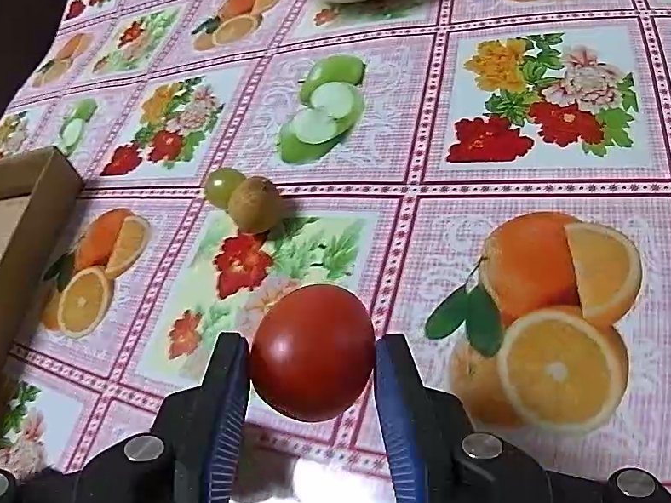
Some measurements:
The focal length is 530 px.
1. Before the grasp: does the brown fruit at column 253, row 206 fit within a 5.8 cm grip aperture? (yes/no)
Yes.
2. closer to camera: the small orange at column 102, row 232 or the brown fruit at column 253, row 206?
The brown fruit.
3. The tomato at column 315, row 344 is how far from the camera?
11.9 cm.
